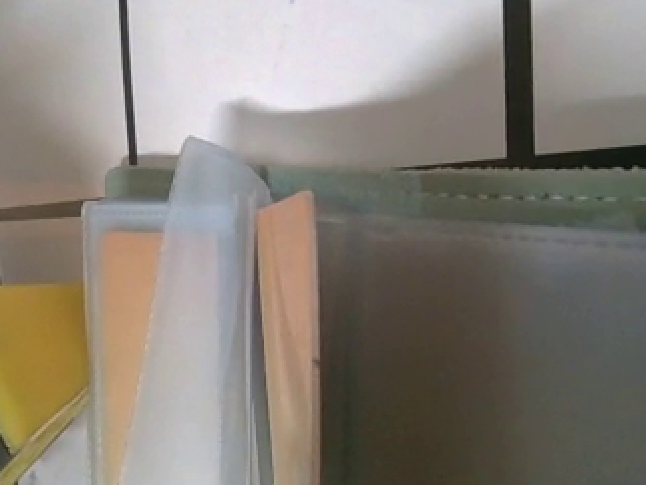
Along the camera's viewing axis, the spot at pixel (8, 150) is 232 millimeters out.
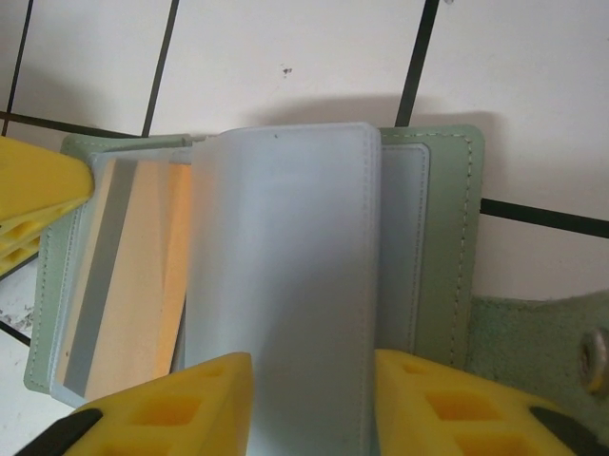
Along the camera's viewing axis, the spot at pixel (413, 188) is 97 millimeters out.
